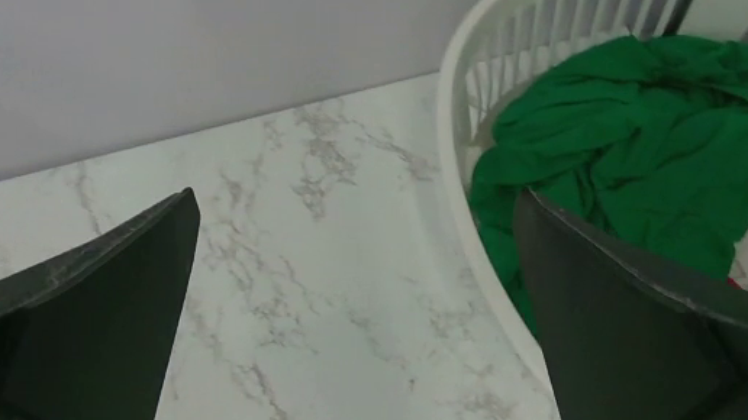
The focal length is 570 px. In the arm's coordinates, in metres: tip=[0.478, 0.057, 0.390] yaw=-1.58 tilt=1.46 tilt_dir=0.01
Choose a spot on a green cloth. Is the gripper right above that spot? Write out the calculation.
Green cloth: at (660, 138)
Going straight down, the gripper lands at: (431, 409)
Error right in the image ≈ 0.206 m
Error up in the image ≈ 0.186 m
Image right, in the arm's axes = (cos(yaw), sin(yaw)) = (cos(-1.58), sin(-1.58)) = (-0.009, -1.000)
Image up, in the arm's axes = (-sin(yaw), cos(yaw)) = (1.000, -0.009)
Move = error right × image right + error up × image up = 0.206 × (-0.009, -1.000) + 0.186 × (1.000, -0.009) = (0.184, -0.208) m
Target = tip + move = (0.478, 0.057) + (0.184, -0.208) = (0.662, -0.151) m
Length of the move = √(0.184² + (-0.208)²) = 0.278 m
Lined up (within 0.02 m)? 0.278 ≥ 0.02, so no
